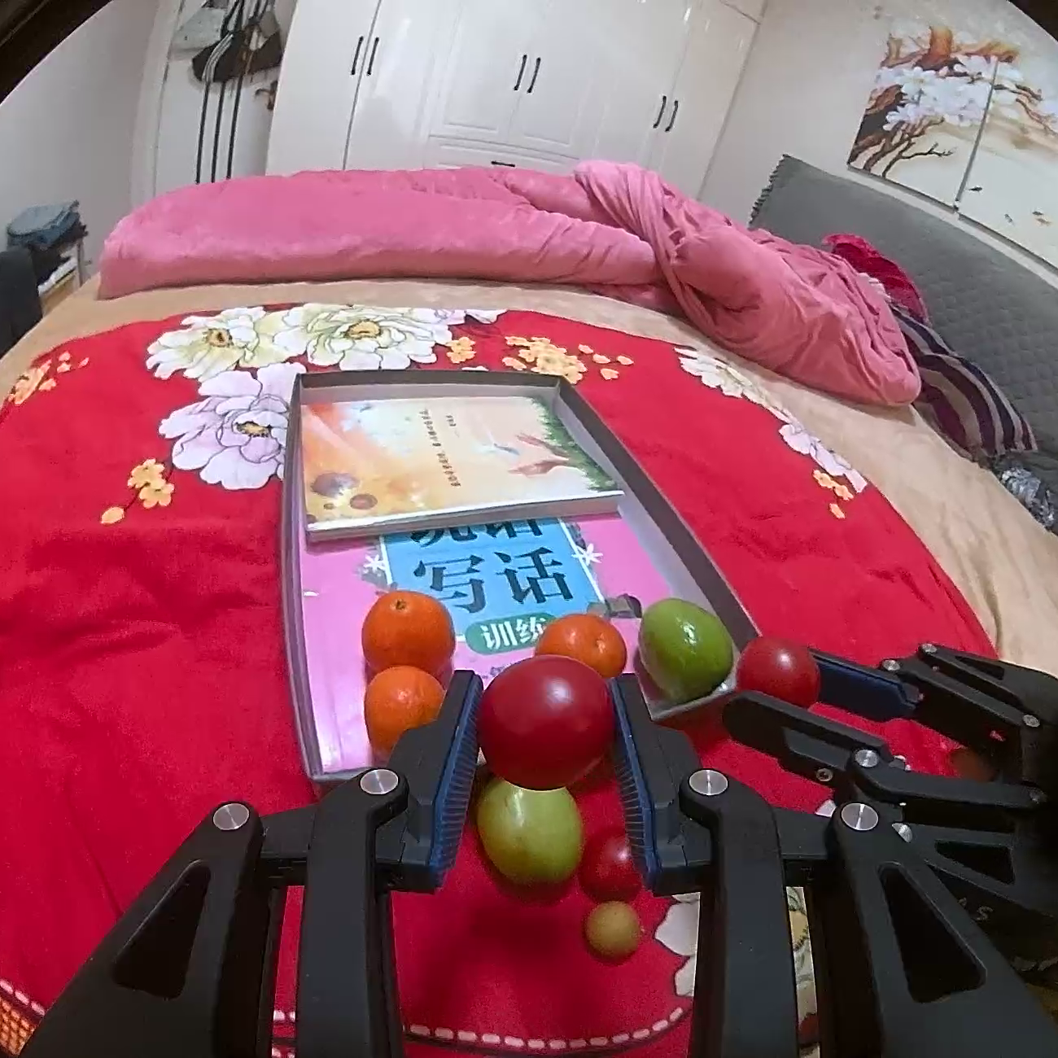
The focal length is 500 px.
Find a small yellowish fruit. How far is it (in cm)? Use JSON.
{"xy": [614, 930], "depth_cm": 15.3}
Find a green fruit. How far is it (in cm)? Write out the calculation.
Pixel: (687, 662)
Edges: (651, 603), (710, 693)
Apparent size = sqrt((710 - 651)^2 + (693 - 603)^2) = 108 px
Actual size ≈ 5.2 cm
Depth = focal length * actual size / apparent size = 500 * 5.2 / 108 = 24.1 cm
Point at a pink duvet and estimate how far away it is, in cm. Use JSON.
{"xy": [414, 229], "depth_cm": 59.2}
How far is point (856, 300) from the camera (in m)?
0.868
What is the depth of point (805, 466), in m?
0.448
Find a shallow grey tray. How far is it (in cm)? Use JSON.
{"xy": [661, 510], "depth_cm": 31.8}
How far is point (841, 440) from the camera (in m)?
0.574
